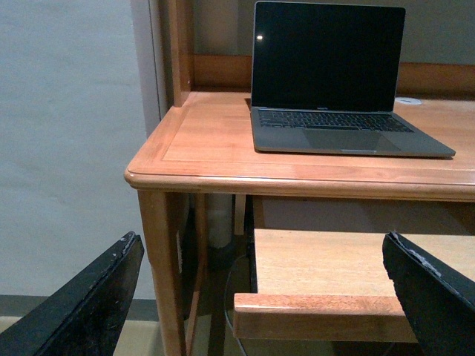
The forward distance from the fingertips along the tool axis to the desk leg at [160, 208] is 26.0 centimeters.
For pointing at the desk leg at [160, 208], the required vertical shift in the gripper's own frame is down.
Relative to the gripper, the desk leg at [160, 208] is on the left.
